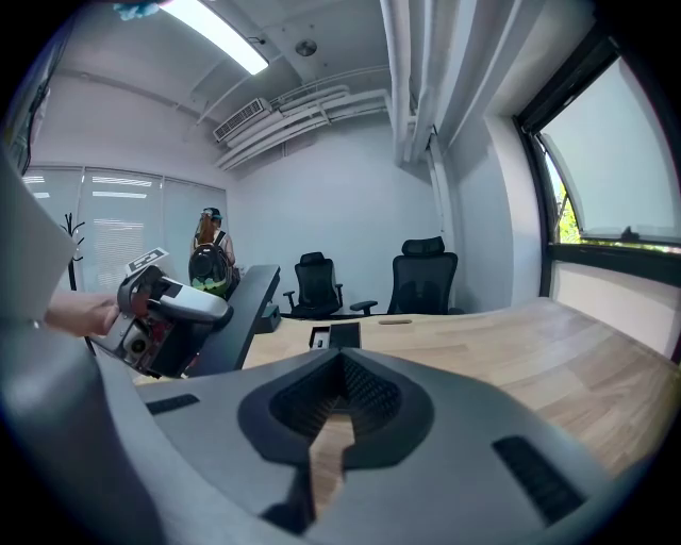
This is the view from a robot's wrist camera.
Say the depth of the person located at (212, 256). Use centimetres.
Roughly 97 cm.

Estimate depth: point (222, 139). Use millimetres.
Roughly 1589 mm.

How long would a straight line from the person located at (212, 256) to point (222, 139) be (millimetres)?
Roughly 1982 mm.

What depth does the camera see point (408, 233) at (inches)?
Roughly 68 in.

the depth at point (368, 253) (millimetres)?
Roughly 1897 mm.

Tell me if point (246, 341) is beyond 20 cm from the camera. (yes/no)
No.

